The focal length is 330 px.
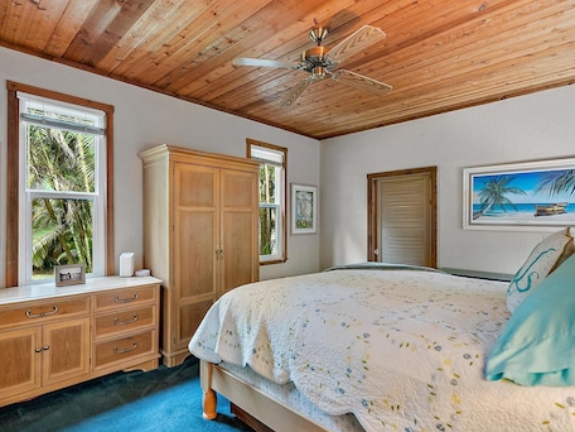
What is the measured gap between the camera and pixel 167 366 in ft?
9.56

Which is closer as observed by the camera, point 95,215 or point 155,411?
point 155,411

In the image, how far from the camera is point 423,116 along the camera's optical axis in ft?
14.2

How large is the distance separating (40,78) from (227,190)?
5.98ft

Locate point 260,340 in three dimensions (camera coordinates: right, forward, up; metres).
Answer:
(-0.16, 1.88, -0.71)

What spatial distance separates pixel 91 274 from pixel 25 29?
198 cm

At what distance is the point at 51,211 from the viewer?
109 inches

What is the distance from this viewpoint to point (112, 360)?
2.57 m

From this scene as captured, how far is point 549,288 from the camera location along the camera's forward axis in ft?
4.03

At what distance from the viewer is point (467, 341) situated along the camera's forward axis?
137 centimetres

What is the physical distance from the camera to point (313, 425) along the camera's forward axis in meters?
1.62

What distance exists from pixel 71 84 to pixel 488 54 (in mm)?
3509

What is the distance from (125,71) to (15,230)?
166cm

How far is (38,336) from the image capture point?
7.21 feet

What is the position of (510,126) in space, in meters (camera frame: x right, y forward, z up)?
(2.35, 3.76, 0.94)

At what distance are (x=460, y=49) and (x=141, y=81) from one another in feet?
9.29

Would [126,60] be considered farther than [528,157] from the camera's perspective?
No

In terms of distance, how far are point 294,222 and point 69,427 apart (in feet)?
11.5

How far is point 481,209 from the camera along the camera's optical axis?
12.8 ft

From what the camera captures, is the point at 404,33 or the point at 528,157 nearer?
the point at 404,33

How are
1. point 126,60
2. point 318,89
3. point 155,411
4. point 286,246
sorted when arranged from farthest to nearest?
point 286,246
point 318,89
point 126,60
point 155,411

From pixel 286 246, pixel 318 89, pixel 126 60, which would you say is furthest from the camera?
pixel 286 246

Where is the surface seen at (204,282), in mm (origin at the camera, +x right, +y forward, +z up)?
(-827, 3229, -658)
